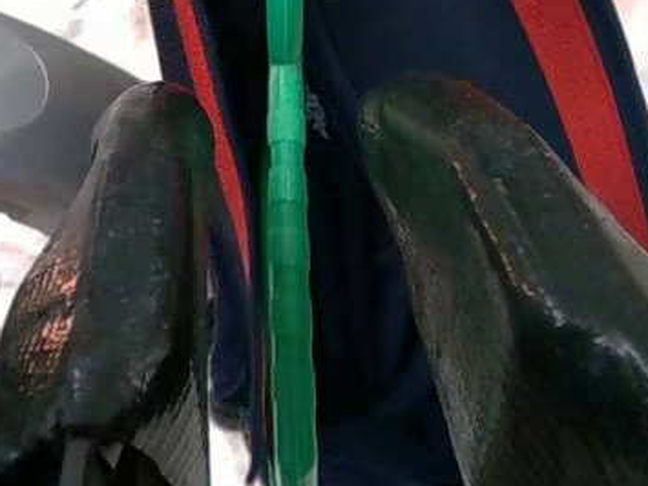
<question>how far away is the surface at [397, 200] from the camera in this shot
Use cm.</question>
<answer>approximately 8.7 centimeters</answer>
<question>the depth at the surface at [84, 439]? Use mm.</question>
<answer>approximately 62 millimeters</answer>
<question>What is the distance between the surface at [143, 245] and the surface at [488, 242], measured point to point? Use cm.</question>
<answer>approximately 2.9 centimeters</answer>
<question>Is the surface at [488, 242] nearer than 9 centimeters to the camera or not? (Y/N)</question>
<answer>Y</answer>
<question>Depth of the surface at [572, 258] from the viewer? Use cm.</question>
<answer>approximately 6.4 centimeters</answer>
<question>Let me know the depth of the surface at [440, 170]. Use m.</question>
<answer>approximately 0.074 meters</answer>
